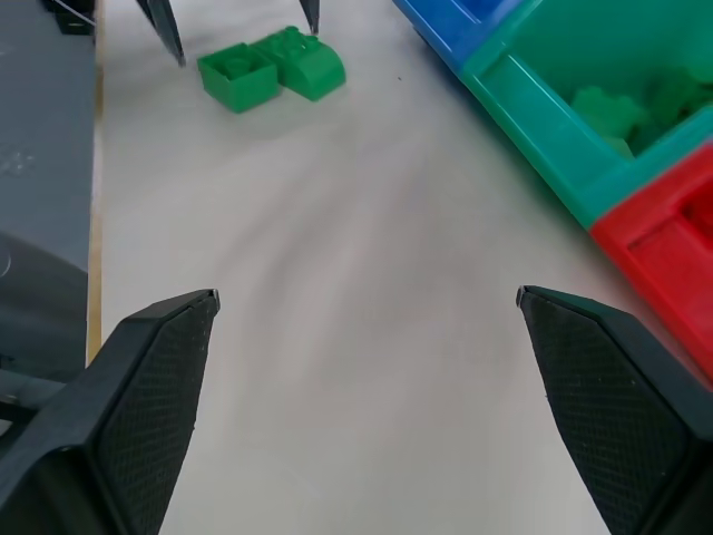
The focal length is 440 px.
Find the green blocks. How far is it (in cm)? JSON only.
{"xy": [267, 68], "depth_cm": 24.3}
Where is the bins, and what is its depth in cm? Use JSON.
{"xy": [579, 134], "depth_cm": 18.9}
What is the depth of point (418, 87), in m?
0.279
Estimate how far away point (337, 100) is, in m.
0.266
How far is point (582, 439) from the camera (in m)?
0.077
